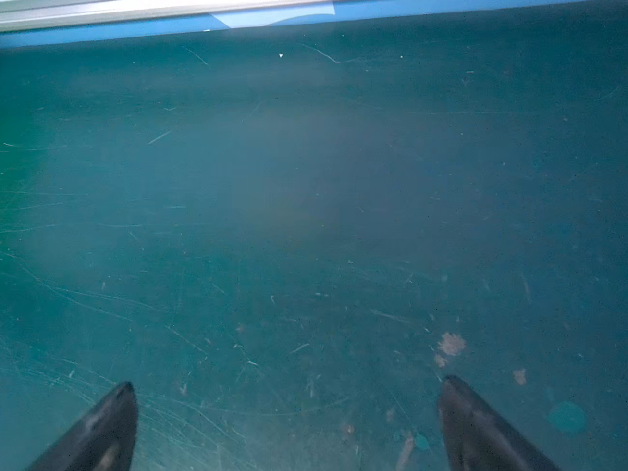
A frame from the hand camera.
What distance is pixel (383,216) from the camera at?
10.4 inches
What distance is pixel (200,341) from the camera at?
9.6 inches
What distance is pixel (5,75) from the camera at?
13.7 inches
